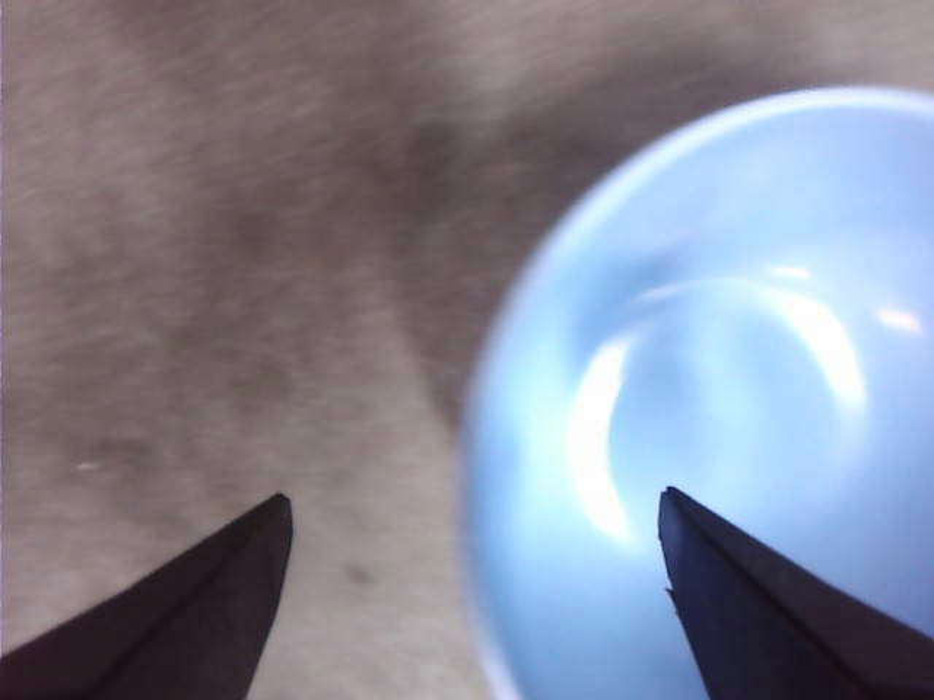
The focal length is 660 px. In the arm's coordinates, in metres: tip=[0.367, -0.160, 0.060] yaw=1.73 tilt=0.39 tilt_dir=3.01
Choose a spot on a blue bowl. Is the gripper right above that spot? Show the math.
Blue bowl: at (715, 331)
Where the gripper would land: (483, 510)
Error right in the picture: about 0.056 m
Error up in the picture: about 0.035 m
Picture right, in the arm's axes = (cos(yaw), sin(yaw)) = (cos(1.73), sin(1.73)) = (-0.159, 0.987)
Picture up, in the arm's axes = (-sin(yaw), cos(yaw)) = (-0.987, -0.159)
Move = error right * picture right + error up * picture up = 0.056 * (-0.159, 0.987) + 0.035 * (-0.987, -0.159) = (-0.043, 0.050) m
Goal = tip + move = (0.367, -0.160) + (-0.043, 0.050) = (0.324, -0.110) m
Length of the move = sqrt((-0.043)^2 + 0.050^2) = 0.066 m
Lined up (within 0.02 m)? 0.066 >= 0.02, so no
